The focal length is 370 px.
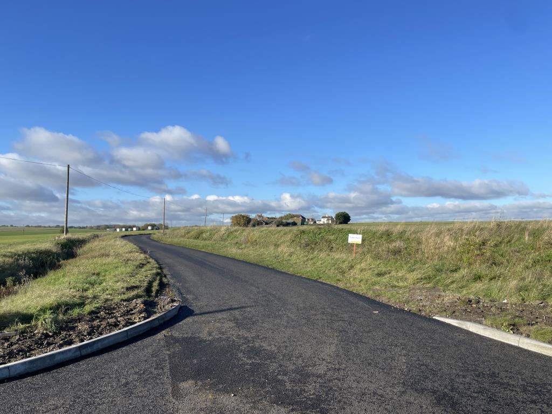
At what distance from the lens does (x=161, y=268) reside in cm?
1700

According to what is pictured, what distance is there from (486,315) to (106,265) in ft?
48.7

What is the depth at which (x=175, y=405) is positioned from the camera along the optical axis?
416 cm

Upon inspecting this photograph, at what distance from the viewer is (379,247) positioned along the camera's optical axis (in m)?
19.5

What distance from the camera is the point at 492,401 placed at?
424cm

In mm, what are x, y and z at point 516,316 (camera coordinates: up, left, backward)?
(-2283, -4998, -7652)

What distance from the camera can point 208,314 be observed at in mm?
8508

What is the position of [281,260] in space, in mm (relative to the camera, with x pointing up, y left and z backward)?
(-2935, -283, -20328)

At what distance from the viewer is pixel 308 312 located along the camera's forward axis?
8523 millimetres

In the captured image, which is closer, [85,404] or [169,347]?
[85,404]

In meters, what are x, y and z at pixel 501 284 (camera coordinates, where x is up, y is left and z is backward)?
(-2.17, -6.33, -10.32)

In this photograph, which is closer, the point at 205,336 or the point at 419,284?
the point at 205,336

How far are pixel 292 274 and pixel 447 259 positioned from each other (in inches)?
255

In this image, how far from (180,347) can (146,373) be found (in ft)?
3.69

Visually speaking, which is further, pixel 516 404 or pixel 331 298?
pixel 331 298

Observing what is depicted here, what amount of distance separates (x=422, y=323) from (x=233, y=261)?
1371 centimetres

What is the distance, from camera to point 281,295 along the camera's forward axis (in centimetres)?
1062

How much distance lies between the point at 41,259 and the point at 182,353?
2266 centimetres

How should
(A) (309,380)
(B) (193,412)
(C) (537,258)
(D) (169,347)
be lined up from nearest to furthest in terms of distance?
(B) (193,412) < (A) (309,380) < (D) (169,347) < (C) (537,258)

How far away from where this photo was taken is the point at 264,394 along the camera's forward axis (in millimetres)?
4387

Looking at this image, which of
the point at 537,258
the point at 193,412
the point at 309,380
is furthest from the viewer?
the point at 537,258

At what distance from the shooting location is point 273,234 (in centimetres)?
3428

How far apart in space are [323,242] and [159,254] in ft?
36.9
